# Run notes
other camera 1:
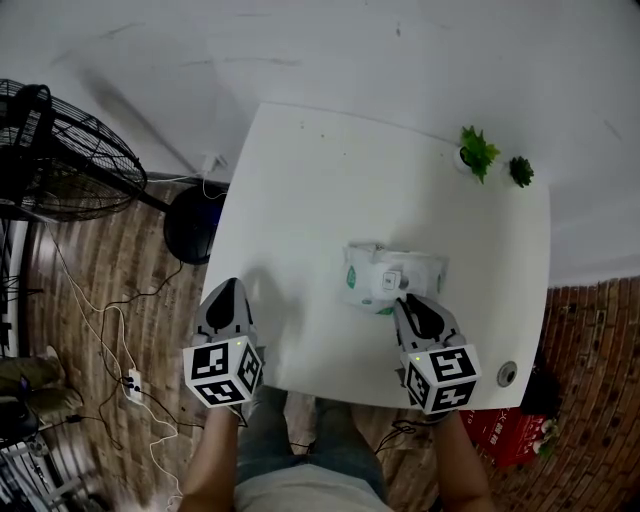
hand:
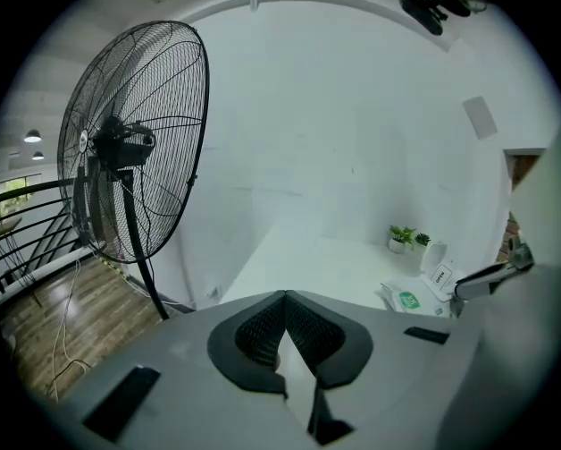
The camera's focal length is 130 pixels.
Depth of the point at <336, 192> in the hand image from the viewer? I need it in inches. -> 17.2 inches
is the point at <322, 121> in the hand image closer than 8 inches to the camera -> no
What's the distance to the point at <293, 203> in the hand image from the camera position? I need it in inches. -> 18.3 inches
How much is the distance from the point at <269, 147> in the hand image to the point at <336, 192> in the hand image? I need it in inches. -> 11.0 inches
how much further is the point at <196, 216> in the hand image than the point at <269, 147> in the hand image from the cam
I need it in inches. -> 4.0 inches
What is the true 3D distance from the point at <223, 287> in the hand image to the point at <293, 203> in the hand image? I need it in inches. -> 21.0 inches
